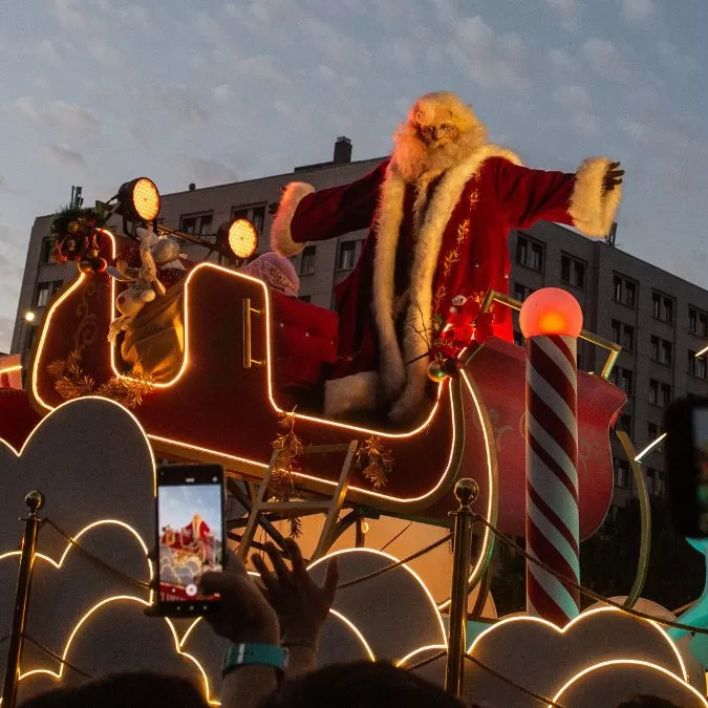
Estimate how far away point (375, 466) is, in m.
6.699
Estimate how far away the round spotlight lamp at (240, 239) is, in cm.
854.7
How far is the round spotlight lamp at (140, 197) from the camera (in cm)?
748.4
